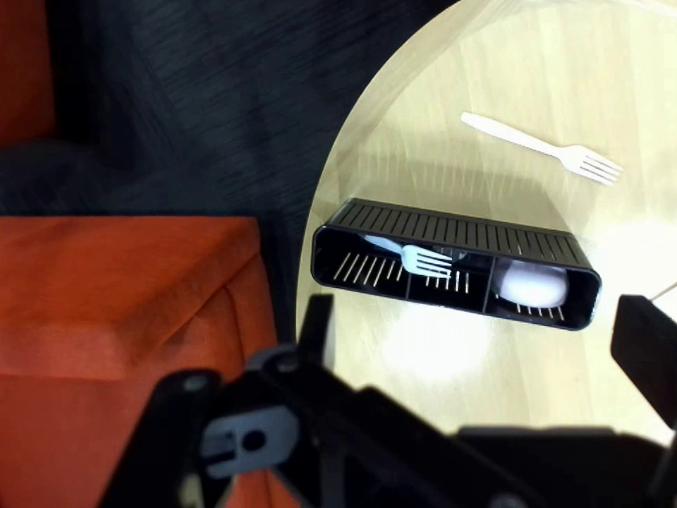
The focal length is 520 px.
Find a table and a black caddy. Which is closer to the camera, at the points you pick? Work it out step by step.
Table: at (668, 77), depth ≈ 46.9 cm
Black caddy: at (455, 225), depth ≈ 51.8 cm
Depths: 46.9 < 51.8
Closer: table
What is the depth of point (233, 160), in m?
1.19
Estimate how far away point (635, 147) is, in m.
0.50
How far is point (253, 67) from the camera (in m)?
1.10
